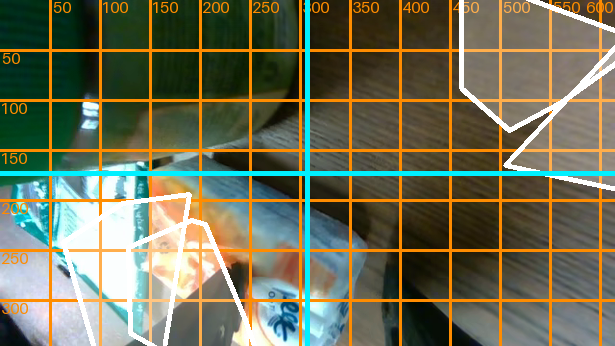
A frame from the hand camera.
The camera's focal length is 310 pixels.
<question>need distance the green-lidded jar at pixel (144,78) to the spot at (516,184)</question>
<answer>8.3 centimeters</answer>
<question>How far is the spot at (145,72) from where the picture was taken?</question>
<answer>5.3 centimeters</answer>
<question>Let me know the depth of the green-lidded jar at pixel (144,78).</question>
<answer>5.4 centimeters</answer>
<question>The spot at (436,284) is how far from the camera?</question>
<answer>9.0 centimeters</answer>
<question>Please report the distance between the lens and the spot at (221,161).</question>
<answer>12.4 centimeters</answer>
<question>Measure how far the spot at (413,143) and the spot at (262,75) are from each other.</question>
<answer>4.4 centimeters</answer>
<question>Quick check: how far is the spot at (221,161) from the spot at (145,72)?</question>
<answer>7.2 centimeters</answer>
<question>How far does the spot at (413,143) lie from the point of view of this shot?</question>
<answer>8.5 centimeters</answer>
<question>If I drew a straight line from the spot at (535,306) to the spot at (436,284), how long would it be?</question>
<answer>2.3 centimeters</answer>
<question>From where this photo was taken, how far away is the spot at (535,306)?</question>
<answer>7.8 centimeters</answer>
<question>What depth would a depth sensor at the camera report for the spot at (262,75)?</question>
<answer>8.0 centimeters</answer>
